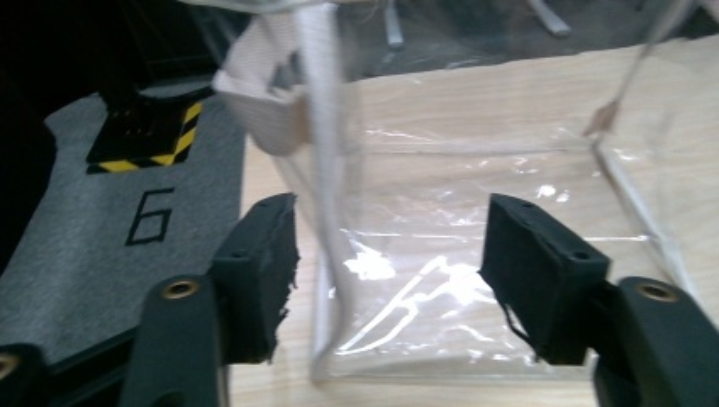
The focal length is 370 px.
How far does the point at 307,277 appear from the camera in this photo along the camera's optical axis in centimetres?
26.7

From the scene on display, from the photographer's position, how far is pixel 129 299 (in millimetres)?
956

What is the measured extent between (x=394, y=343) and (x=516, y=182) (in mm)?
174

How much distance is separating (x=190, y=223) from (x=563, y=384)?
43.03 inches

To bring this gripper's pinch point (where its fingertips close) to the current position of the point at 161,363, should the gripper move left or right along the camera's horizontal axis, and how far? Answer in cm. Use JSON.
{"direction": "left", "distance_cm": 3.7}

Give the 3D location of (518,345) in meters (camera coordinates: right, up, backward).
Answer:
(0.099, -0.088, -0.229)

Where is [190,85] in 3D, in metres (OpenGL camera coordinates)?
(-0.721, 0.506, -1.567)

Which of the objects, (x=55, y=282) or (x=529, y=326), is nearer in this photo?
(x=529, y=326)

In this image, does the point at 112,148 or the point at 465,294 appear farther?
the point at 112,148

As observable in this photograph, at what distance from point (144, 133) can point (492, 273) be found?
60.48 inches

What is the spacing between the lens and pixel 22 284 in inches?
39.41

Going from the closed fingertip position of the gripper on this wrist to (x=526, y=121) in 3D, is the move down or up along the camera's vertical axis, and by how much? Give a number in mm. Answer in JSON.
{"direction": "up", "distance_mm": 89}

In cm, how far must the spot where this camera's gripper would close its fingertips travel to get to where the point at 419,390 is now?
14.7

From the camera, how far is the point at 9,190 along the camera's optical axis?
1.006 m

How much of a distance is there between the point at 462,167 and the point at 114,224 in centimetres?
115.4

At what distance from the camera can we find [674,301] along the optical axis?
0.063 meters

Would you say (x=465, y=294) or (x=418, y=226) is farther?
(x=418, y=226)

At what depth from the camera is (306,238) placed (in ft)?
0.945

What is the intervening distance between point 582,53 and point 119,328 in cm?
109.8

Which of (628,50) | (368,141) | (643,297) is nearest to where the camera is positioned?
(643,297)

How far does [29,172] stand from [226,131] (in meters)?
0.585

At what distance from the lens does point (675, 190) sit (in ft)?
0.984

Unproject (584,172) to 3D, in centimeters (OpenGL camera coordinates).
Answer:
(19.5, 2.8, -31.7)

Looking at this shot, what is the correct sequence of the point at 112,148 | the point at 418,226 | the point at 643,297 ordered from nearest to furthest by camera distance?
1. the point at 643,297
2. the point at 418,226
3. the point at 112,148

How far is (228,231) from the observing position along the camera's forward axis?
3.534ft

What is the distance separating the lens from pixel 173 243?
3.486ft

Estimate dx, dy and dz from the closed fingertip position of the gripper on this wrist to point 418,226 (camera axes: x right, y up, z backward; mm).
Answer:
(36, -10, -176)
